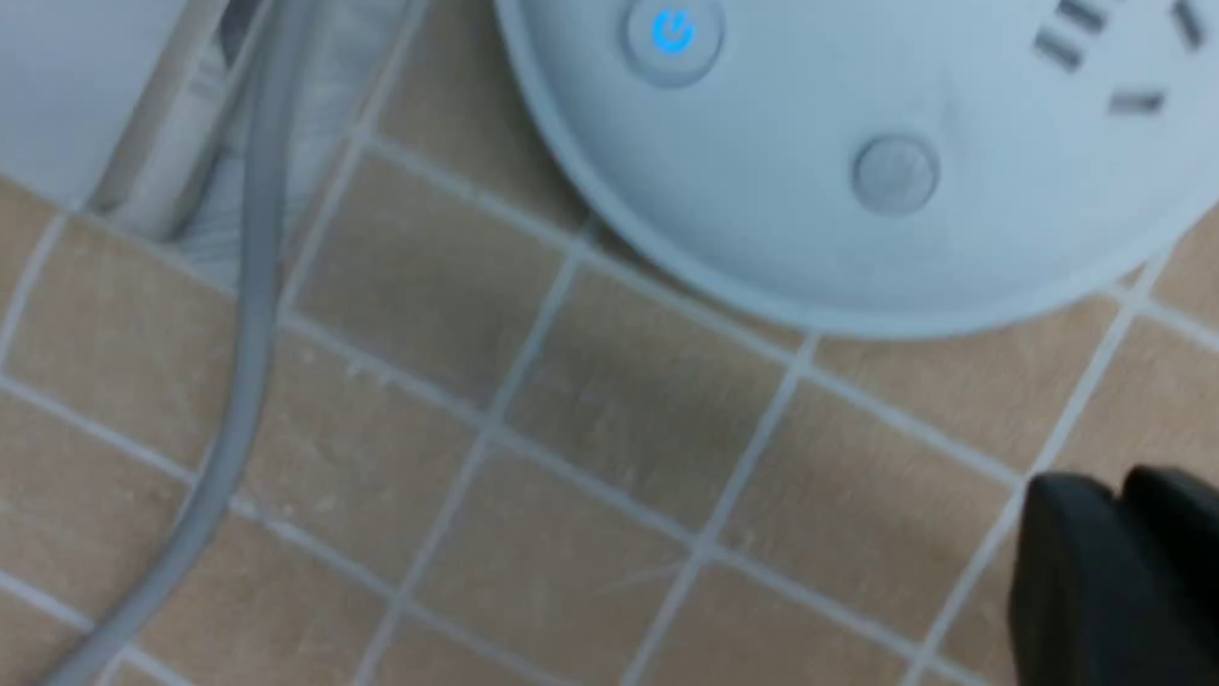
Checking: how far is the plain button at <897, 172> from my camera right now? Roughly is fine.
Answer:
18 cm
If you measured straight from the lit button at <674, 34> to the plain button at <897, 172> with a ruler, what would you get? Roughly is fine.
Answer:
4 cm
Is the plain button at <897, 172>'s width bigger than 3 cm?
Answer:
no
